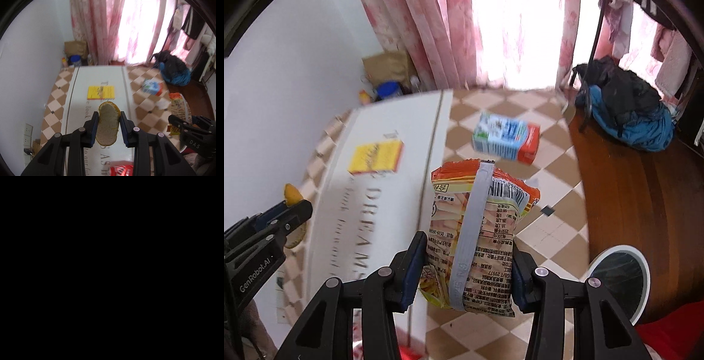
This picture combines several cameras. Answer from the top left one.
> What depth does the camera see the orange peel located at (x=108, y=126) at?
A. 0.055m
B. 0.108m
B
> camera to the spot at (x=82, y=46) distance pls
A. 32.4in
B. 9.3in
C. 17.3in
A
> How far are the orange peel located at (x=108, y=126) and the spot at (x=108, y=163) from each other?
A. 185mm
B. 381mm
A
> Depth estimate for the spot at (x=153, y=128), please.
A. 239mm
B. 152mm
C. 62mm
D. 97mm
A
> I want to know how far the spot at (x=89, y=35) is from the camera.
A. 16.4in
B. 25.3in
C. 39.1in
B
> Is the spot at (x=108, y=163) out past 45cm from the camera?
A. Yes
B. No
B
